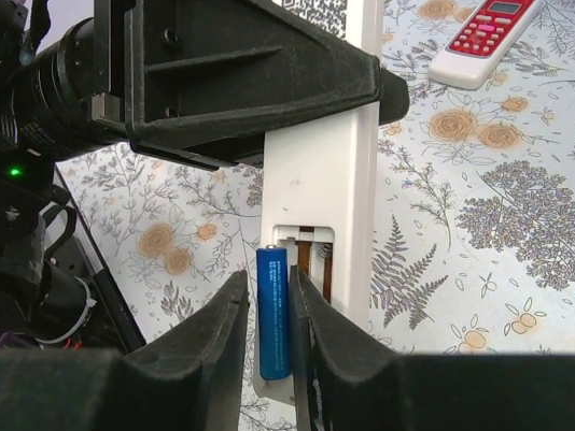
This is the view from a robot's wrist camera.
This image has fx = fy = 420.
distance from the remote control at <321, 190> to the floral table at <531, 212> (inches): 10
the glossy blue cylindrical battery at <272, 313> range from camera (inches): 5
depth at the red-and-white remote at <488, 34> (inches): 16
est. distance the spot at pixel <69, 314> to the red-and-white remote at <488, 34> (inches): 19
